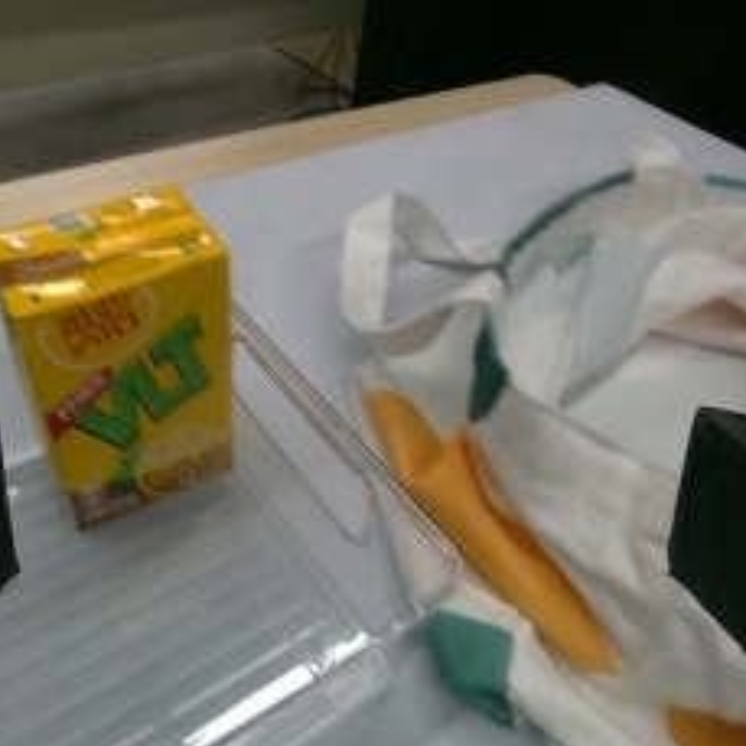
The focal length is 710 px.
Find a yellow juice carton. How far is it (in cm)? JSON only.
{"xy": [118, 373], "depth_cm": 21.7}
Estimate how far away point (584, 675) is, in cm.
23.2
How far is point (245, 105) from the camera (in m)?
1.947
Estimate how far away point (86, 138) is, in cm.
176.1
